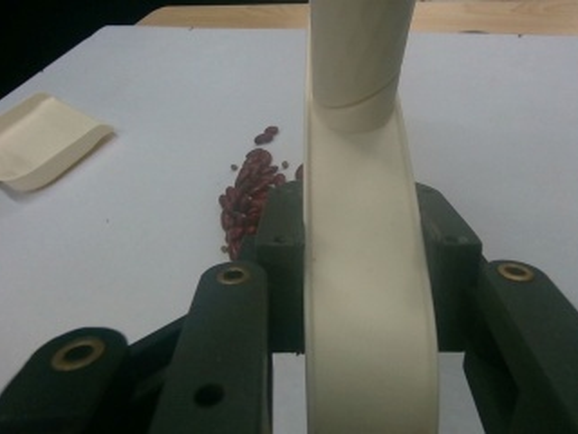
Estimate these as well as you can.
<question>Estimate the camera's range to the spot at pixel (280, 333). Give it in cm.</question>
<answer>Maybe 8.1 cm.</answer>
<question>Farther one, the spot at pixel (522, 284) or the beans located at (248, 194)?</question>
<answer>The beans located at (248, 194) is further.</answer>
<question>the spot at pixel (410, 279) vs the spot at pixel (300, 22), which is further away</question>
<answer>The spot at pixel (300, 22) is the more distant one.</answer>
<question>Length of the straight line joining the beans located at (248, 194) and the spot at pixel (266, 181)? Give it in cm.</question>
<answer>Roughly 1.6 cm in a straight line.</answer>
